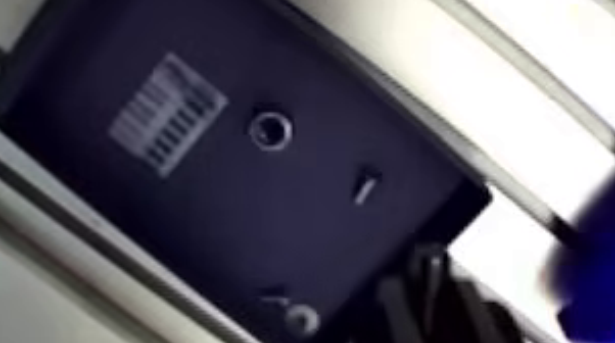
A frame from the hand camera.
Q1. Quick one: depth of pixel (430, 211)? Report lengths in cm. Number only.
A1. 36.7

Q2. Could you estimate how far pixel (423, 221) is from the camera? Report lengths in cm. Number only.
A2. 36.8

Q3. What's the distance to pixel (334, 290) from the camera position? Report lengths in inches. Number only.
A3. 15.0

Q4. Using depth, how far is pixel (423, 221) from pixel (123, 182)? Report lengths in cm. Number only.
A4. 14.5

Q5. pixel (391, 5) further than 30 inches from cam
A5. no

